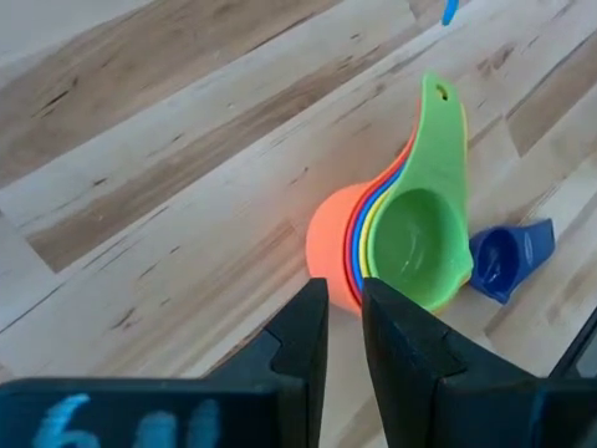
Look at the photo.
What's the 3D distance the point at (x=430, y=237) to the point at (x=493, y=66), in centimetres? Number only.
18.7
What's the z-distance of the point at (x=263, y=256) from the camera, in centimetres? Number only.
23.8
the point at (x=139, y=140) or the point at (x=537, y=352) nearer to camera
point at (x=139, y=140)
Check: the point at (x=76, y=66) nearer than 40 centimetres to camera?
yes
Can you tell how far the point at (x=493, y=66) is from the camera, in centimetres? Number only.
32.3
